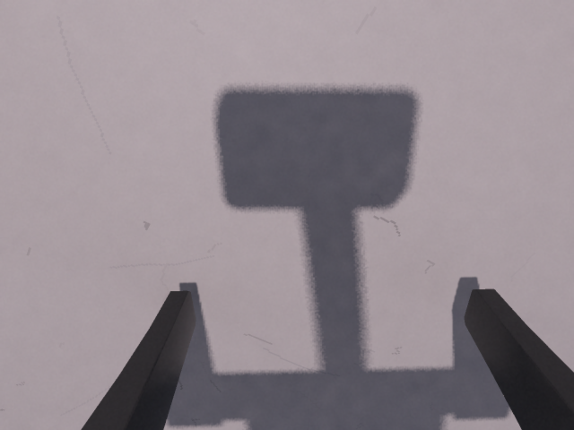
(1) Say the depth of pixel 3,401. Use mm.
Solution: 132 mm
(2) Say the depth of pixel 232,62. Use mm.
Solution: 81 mm
(3) What is the depth value of pixel 505,60, in mm?
Solution: 82 mm
(4) What's the distance between pixel 3,401 and pixel 505,60, in mm?
Solution: 202 mm
